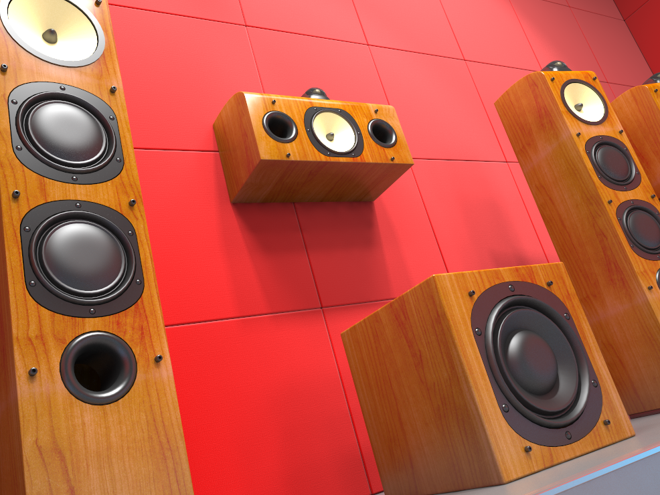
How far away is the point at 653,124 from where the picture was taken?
2.03m

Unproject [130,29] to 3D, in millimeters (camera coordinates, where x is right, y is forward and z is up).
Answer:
(-587, 1749, 644)

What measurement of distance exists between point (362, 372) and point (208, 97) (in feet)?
3.22

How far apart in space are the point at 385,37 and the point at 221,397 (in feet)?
5.09

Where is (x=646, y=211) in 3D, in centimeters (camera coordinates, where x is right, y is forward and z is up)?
(88, 164, 10)

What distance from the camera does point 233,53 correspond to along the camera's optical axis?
1902 mm

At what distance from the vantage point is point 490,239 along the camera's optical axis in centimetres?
210

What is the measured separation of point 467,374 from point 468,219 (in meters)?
1.17

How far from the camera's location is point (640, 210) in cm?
164

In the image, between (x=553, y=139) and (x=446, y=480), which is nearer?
(x=446, y=480)

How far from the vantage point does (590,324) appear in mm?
1693

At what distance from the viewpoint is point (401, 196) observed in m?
1.98

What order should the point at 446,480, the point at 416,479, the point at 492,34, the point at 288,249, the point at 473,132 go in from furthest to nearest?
the point at 492,34
the point at 473,132
the point at 288,249
the point at 416,479
the point at 446,480

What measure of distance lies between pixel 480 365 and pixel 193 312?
29.5 inches

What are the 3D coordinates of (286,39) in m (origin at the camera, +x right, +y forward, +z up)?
(-0.15, 2.04, 0.72)

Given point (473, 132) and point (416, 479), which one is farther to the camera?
point (473, 132)

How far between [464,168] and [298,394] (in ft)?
3.67

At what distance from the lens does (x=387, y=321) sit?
1175mm

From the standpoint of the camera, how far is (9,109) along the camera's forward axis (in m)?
0.87

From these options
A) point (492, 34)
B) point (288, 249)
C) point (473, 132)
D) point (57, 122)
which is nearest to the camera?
point (57, 122)

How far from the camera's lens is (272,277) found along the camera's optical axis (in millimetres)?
1617

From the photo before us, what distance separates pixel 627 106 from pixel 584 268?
0.79 m

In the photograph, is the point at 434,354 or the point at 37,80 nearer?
the point at 37,80
